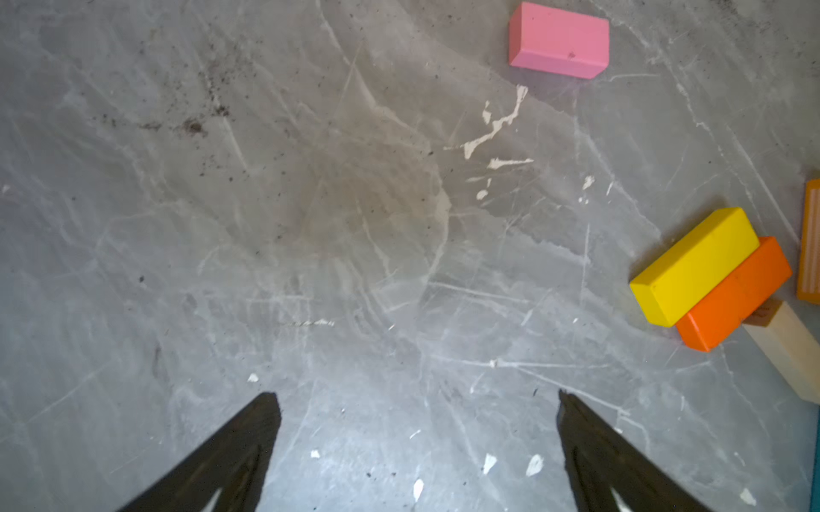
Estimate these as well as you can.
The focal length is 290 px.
Could you work out how far sideways the hand has to go to line up with the pink block? Answer: My estimate is 8.9cm right.
In the approach direction, what's the distance between the fingertips and the pink block? Answer: Around 14.4cm forward.
In the gripper's own coordinates, how far up or down is the pink block from its approach axis? Answer: Looks like 11.4cm up.
